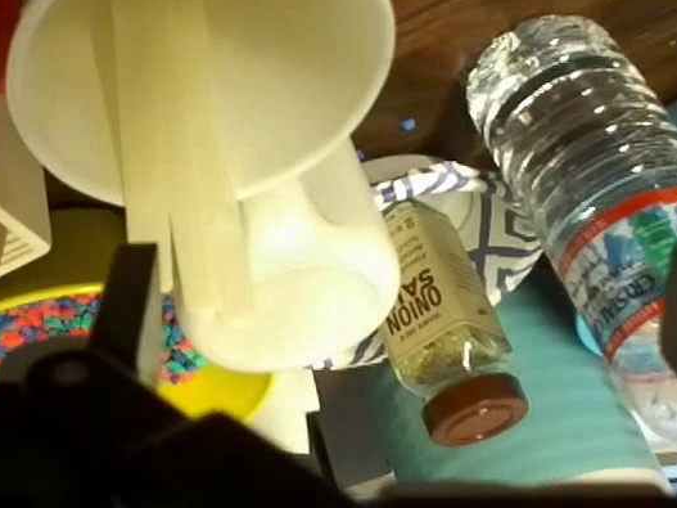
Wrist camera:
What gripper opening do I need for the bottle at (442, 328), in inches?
roughly 1.9 in

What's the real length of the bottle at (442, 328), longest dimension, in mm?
roughly 106 mm

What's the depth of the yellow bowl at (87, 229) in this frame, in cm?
roughly 38.2 cm

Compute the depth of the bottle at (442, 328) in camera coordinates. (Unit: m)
roughly 0.403 m

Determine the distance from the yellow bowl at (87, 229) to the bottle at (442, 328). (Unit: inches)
roughly 6.1 in

